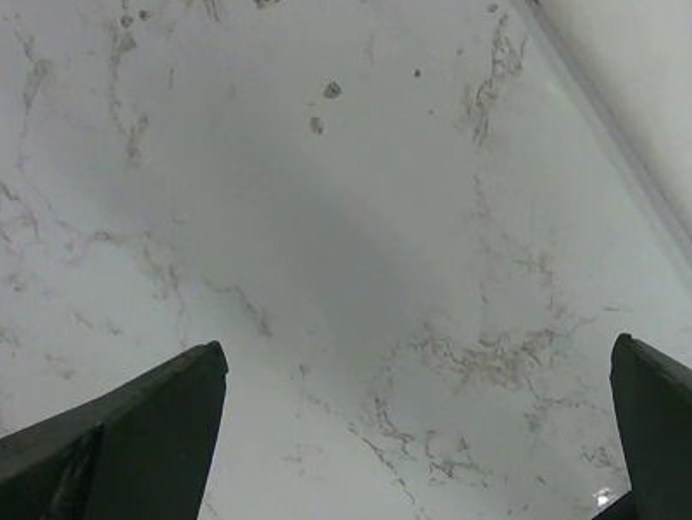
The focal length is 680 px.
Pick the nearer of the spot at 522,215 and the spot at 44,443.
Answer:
The nearer one is the spot at 44,443.
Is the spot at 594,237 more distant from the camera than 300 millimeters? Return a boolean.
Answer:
false
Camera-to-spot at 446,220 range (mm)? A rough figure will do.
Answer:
Depth: 225 millimeters.
